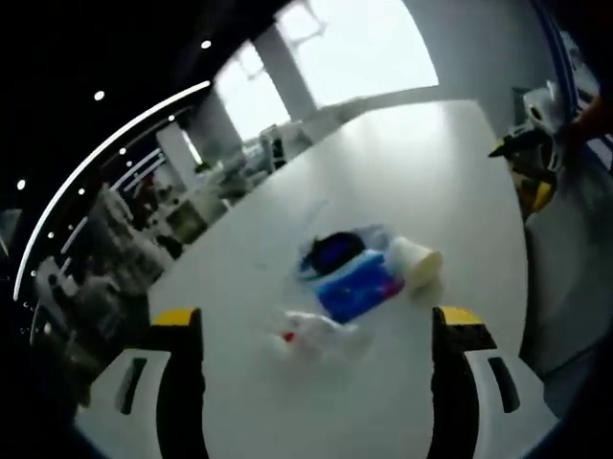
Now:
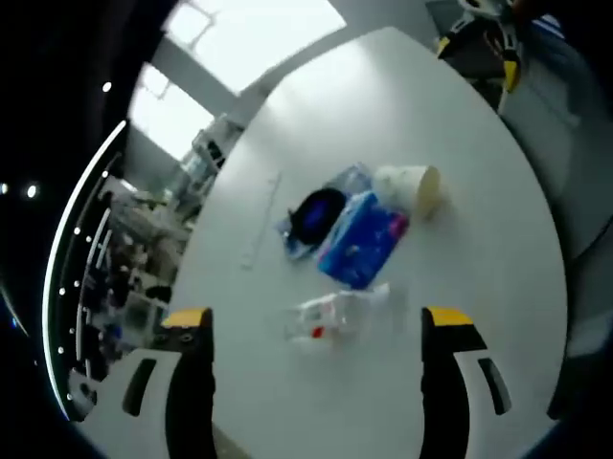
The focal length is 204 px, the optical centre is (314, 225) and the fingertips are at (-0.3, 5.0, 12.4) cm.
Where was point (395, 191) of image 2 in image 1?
[399, 260]
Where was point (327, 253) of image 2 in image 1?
[326, 284]
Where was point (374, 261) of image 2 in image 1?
[358, 306]
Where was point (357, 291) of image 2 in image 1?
[335, 321]
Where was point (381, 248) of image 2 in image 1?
[369, 299]
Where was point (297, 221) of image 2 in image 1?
[317, 249]
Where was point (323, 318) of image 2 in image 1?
[298, 329]
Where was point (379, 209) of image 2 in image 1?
[383, 269]
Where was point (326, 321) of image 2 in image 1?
[300, 332]
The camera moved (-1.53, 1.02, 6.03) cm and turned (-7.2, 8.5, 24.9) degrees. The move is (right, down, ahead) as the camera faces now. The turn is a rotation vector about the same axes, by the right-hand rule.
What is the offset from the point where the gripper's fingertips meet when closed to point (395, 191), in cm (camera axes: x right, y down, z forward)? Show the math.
Same point in image 1: (399, 260)
Lens distortion: too large to triangulate
Depth ≈ 25.1 cm
Right of the camera ≈ 10.6 cm
Down from the camera ≈ -4.5 cm
From the fingertips = (right, down, depth) - fingertips = (10.6, -4.5, 25.1) - (-0.3, 5.0, 12.4) = (10.9, -9.5, 12.7) cm
Between the fingers? no
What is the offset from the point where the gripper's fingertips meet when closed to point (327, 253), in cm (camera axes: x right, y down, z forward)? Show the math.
Same point in image 1: (326, 284)
Lens distortion: too large to triangulate
Depth ≈ 27.1 cm
Right of the camera = (x - centre x) × depth / focal length = (327 - 314) × 27.1 / 204 = 1.7 cm
Down from the camera = (y - centre y) × depth / focal length = (253 - 225) × 27.1 / 204 = 3.7 cm
From the fingertips = (right, down, depth) - fingertips = (1.7, 3.7, 27.1) - (-0.3, 5.0, 12.4) = (2.0, -1.3, 14.7) cm
Between the fingers? no
